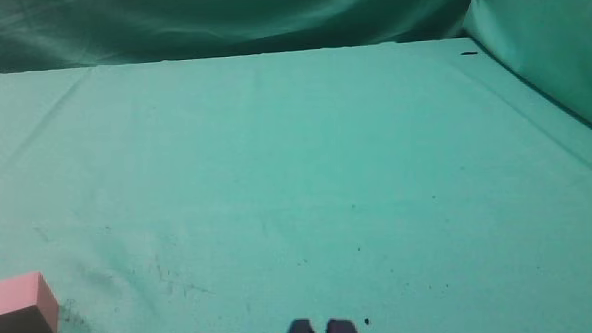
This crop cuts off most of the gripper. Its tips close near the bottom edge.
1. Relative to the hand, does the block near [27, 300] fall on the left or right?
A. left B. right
A
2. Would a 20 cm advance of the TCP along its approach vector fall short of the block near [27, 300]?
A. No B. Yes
A
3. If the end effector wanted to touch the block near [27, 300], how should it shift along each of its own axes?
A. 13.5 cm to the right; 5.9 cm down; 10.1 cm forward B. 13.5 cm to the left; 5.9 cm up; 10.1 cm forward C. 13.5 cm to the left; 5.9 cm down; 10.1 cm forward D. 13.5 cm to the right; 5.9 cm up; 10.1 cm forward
C
